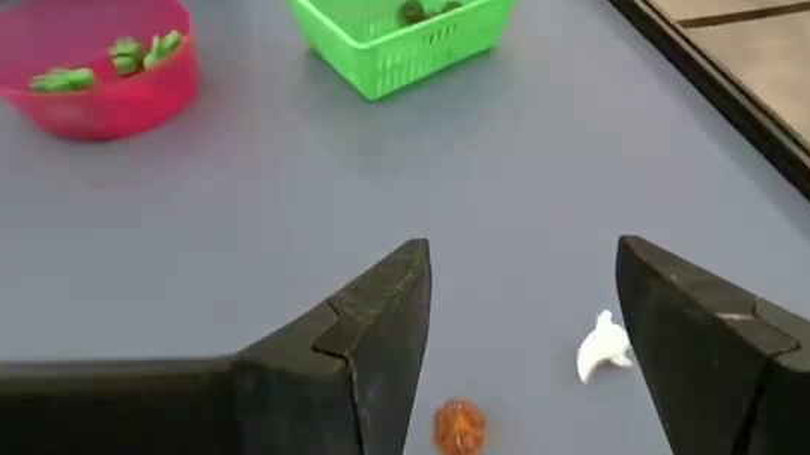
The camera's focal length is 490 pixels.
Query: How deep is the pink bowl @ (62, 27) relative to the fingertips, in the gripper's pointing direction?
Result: approximately 0.246 meters
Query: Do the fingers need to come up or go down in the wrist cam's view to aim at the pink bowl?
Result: up
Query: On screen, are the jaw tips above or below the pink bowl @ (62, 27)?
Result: below
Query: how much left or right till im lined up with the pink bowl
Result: left by 0.289 meters
